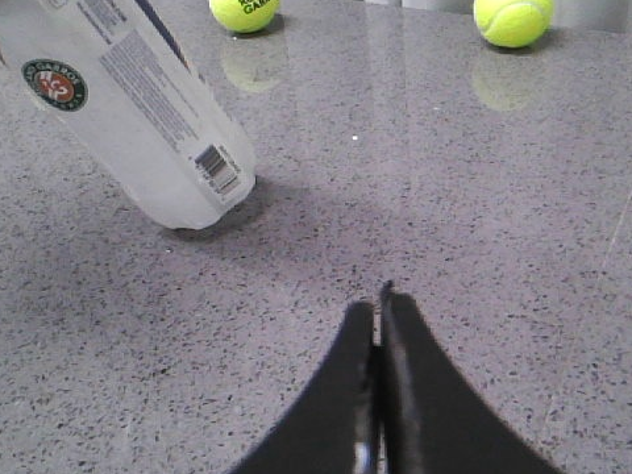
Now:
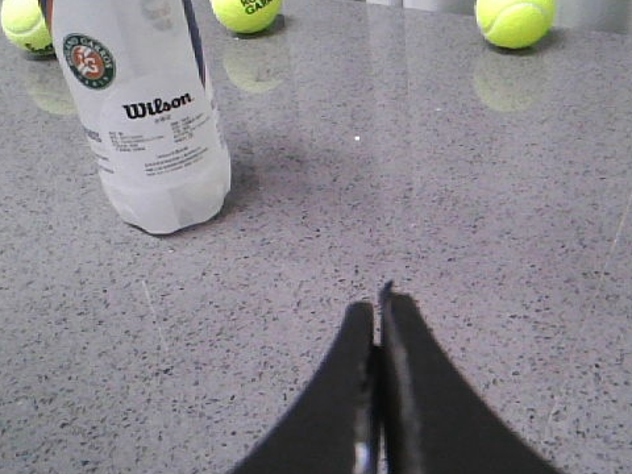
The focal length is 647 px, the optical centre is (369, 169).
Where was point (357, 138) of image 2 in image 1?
[355, 138]
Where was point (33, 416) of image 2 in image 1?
[30, 417]
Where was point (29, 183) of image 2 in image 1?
[27, 183]
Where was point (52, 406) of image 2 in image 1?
[48, 406]
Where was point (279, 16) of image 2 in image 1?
[277, 15]
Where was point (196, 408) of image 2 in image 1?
[193, 409]
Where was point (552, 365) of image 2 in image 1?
[549, 364]
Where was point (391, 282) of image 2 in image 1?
[390, 281]
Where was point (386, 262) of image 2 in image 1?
[384, 262]
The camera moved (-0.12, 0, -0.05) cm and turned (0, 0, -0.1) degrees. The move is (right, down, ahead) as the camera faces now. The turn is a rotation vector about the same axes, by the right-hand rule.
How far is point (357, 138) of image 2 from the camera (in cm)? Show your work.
In image 1: (355, 138)
Lens distortion: small
Corrected for the turn = (355, 138) rotated by (0, 0, 0.1) degrees = (355, 138)
Shift in x = 355 - 357 = -2 px, too small to triangulate
Depth: about 47.6 cm
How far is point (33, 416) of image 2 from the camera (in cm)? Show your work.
In image 1: (30, 417)
Lens distortion: small
Corrected for the turn = (30, 417) rotated by (0, 0, 0.1) degrees = (30, 416)
Shift in x = 30 - 33 = -3 px, too small to triangulate
Depth: about 28.8 cm
